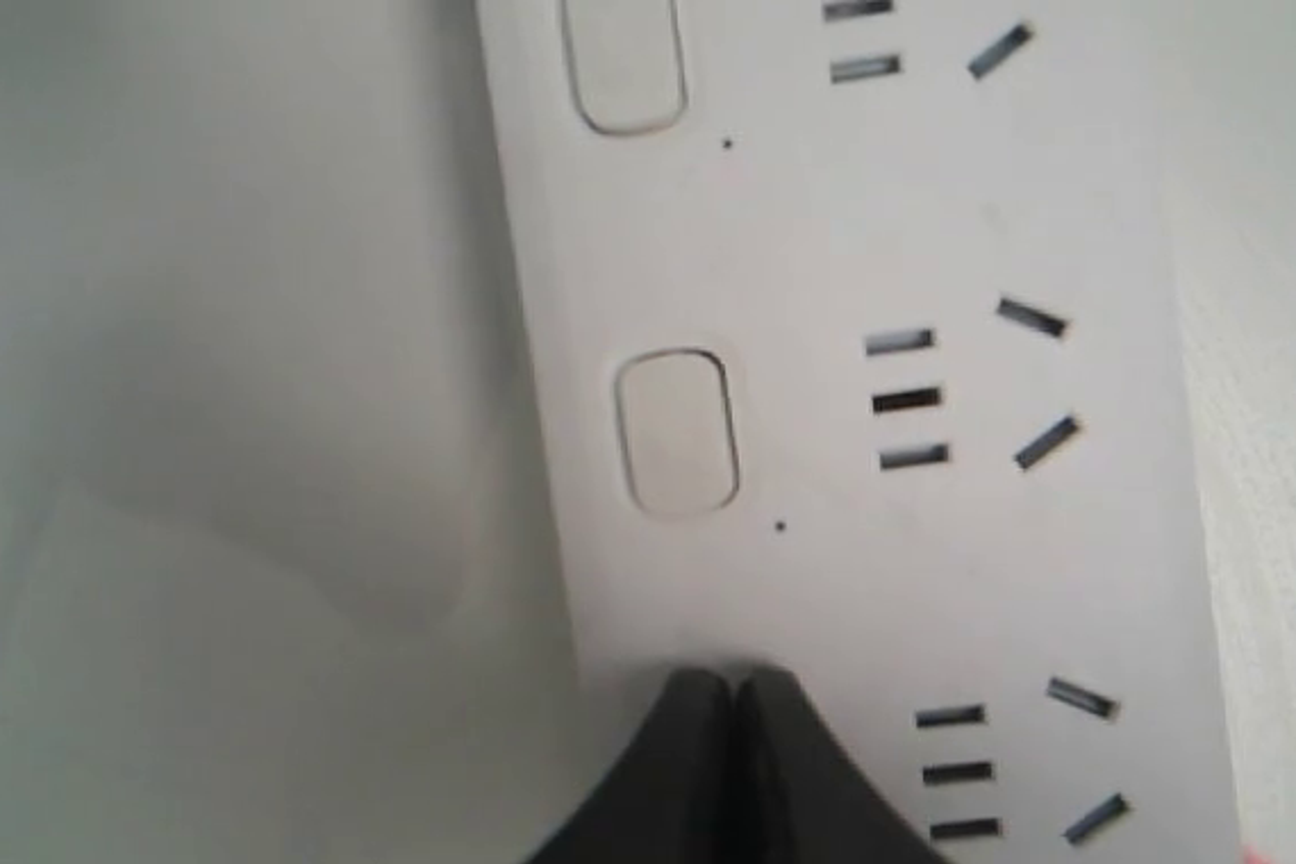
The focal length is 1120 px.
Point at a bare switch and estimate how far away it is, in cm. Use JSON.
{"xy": [678, 433], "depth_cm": 12.1}
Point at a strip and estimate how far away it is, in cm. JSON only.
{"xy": [906, 549], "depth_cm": 12.2}
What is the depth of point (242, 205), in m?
0.137
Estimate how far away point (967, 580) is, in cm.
12.2
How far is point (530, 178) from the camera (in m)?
0.120
